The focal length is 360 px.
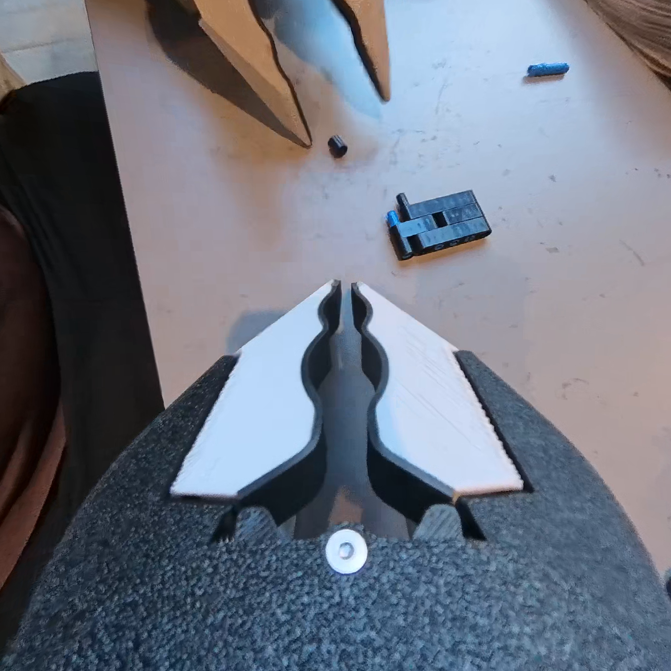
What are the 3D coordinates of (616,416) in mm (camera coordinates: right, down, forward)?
(122, 34, 152)

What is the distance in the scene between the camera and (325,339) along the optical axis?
0.105 meters

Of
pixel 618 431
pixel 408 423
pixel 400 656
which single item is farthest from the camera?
pixel 618 431

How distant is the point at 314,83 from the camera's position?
0.195m

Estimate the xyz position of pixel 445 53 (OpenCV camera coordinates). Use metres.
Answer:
(0.065, -0.167, 0.203)

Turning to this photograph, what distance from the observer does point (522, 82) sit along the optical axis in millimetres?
198

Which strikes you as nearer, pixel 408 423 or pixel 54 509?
pixel 408 423

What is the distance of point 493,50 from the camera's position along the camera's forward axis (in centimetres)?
20.4

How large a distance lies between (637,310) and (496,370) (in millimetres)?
78

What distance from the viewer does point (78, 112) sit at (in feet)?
0.953

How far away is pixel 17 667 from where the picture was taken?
47 millimetres

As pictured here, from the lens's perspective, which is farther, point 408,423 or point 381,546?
point 408,423

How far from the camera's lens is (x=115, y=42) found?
0.654ft

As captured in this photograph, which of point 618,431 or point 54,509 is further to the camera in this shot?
point 54,509

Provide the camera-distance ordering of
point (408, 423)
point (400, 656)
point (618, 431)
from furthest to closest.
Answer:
point (618, 431) → point (408, 423) → point (400, 656)

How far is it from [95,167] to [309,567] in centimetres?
33.0

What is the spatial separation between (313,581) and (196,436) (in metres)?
0.038

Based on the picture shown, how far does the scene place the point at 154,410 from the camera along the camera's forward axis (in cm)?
23.1

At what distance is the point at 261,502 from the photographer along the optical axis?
0.066m

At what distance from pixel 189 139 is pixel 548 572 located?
0.217m

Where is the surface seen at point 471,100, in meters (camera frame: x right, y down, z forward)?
(0.077, -0.133, 0.194)

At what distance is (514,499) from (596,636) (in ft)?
0.067

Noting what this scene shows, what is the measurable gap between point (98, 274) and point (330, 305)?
0.694ft
